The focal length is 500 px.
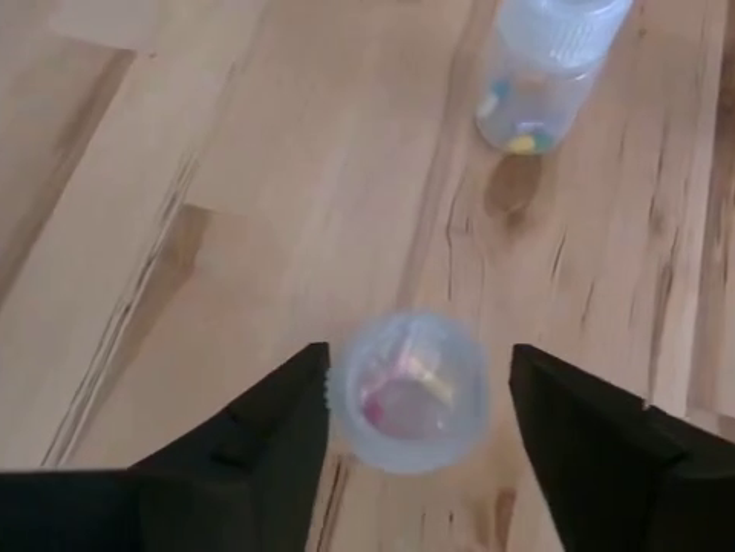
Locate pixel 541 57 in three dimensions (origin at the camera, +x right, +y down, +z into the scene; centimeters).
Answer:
(4.6, -5.7, 12.9)

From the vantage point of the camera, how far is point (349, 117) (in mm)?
189

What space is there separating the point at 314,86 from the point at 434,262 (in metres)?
0.086

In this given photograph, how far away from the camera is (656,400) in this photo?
0.497ft

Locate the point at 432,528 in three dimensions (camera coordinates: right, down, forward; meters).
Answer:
(0.019, 0.074, 0.144)

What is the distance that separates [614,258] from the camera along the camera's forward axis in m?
0.166

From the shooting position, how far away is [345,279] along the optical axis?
6.66 inches

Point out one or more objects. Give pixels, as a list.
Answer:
- small clear bottle [409,394]

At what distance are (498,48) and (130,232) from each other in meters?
0.137

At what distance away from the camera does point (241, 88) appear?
19.6cm

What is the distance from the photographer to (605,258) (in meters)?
0.167

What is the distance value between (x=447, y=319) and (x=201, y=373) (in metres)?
0.082

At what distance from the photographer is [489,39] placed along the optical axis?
19.7 cm

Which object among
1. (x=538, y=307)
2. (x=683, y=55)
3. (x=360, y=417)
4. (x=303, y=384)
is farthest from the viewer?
(x=683, y=55)

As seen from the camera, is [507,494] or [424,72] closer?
[507,494]

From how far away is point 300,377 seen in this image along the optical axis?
87 mm

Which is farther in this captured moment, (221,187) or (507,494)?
(221,187)

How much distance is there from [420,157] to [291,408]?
0.129 meters
